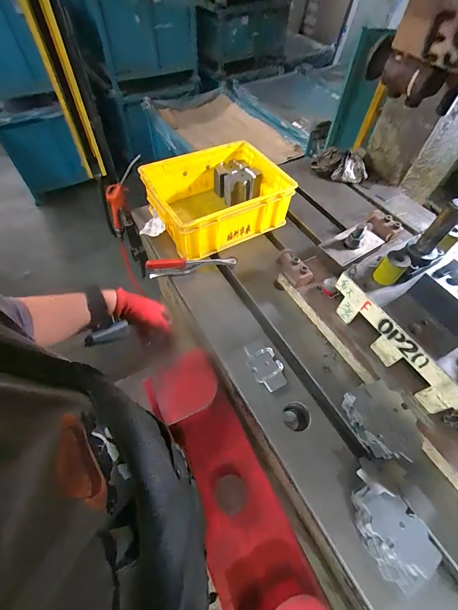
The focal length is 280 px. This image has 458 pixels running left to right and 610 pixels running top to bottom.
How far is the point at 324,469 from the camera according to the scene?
483 mm

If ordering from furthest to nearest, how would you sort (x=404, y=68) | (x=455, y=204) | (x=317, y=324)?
(x=317, y=324) > (x=455, y=204) > (x=404, y=68)

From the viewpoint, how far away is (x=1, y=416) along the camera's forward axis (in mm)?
189

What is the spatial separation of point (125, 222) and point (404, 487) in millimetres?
966

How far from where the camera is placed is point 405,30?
325 mm

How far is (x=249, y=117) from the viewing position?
2.288m

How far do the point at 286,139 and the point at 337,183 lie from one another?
149.1 centimetres

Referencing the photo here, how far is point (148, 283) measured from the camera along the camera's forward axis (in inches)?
43.36

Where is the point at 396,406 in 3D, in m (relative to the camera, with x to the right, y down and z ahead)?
(0.289, 0.176, 0.482)

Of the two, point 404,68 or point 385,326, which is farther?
point 385,326

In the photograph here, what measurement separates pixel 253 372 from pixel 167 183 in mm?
617

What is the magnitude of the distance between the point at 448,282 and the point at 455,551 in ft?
1.363

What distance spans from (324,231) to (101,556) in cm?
81.9

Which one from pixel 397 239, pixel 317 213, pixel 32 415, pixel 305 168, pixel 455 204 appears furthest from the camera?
pixel 305 168

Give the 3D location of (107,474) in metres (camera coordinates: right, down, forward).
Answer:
(-0.100, 0.140, 0.230)

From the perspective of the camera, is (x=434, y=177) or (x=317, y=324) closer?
(x=317, y=324)

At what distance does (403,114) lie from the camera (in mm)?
894

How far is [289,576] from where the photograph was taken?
0.462 metres

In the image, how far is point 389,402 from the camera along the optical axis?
1.590ft

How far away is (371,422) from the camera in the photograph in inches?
18.86

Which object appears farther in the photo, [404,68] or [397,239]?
[397,239]

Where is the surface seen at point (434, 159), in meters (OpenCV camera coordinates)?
(0.711, -0.504, 0.965)

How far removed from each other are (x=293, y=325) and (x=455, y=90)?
18.35 inches
